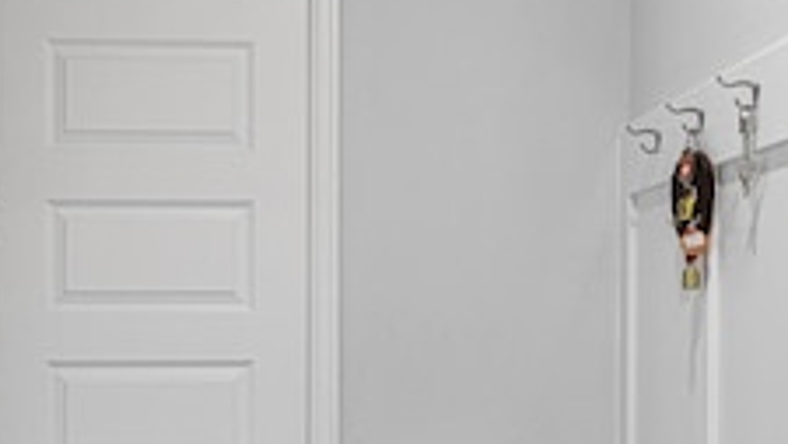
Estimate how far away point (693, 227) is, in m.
2.168
